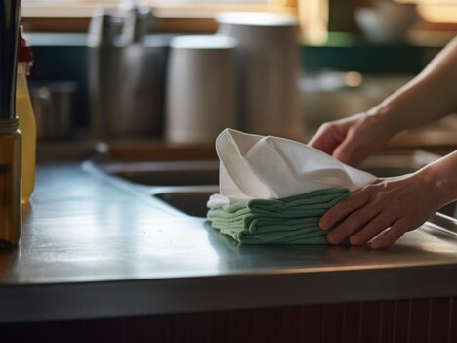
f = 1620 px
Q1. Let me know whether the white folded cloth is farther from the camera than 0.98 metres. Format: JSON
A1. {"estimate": true}

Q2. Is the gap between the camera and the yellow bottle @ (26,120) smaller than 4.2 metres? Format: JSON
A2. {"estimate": true}

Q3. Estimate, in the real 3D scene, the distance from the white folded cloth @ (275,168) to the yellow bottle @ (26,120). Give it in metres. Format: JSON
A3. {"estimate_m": 0.45}

